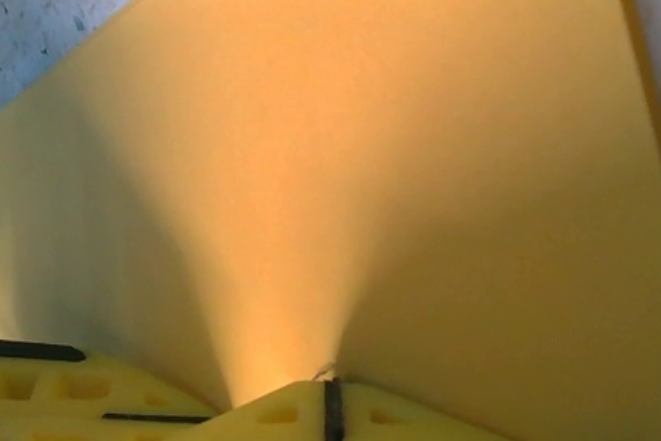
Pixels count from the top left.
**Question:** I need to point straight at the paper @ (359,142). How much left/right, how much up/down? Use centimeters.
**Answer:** right: 0.3 cm / up: 4.2 cm

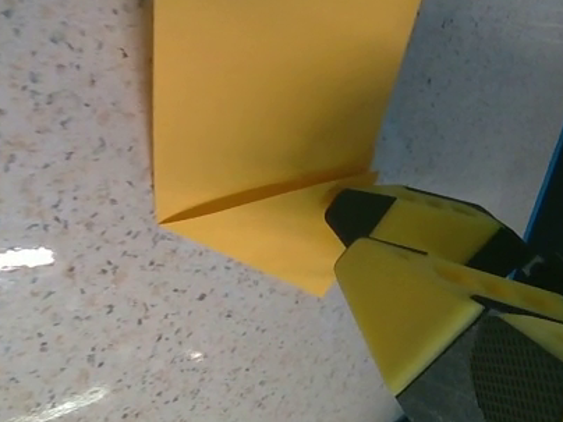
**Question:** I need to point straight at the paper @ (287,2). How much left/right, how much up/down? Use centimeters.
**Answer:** right: 2.2 cm / up: 3.7 cm

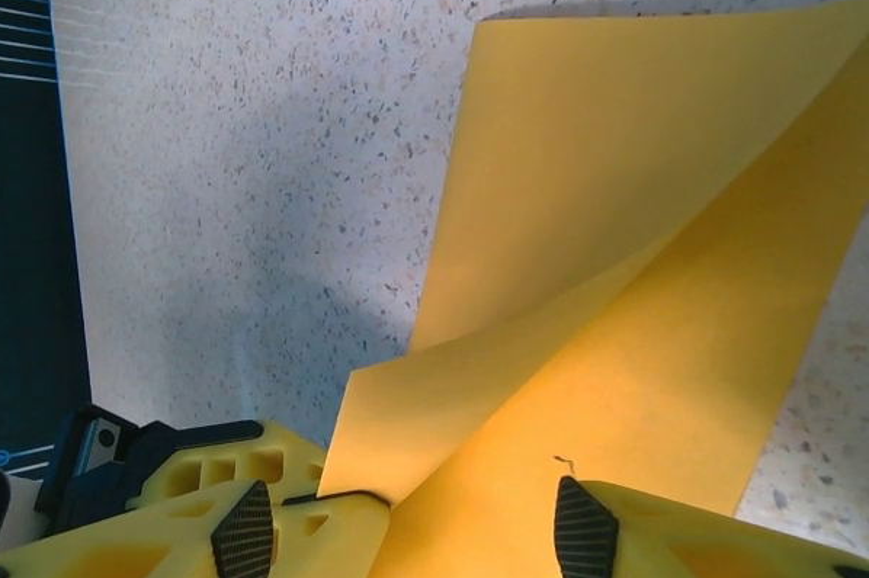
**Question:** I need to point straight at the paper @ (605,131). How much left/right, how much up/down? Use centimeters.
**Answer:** right: 4.1 cm / up: 5.1 cm

